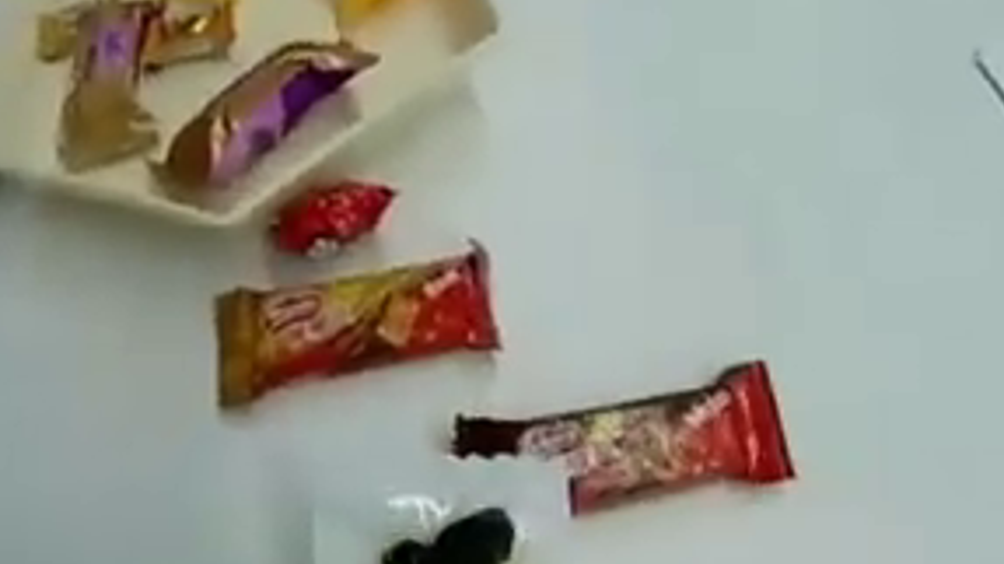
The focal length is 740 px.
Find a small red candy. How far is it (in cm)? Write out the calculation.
Pixel: (330, 215)
Endpoints: (274, 244), (387, 187)
Apparent span = √((387 - 274)² + (244 - 187)²) = 127 px
Physical span ≈ 4.0 cm
Depth = focal length · physical span / apparent span = 740 · 4.0 / 127 = 23.3 cm
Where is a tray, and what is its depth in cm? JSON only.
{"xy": [425, 40], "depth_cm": 27.4}
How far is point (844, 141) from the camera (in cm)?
26.4
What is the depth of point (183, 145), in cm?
23.9
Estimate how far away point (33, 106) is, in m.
0.262
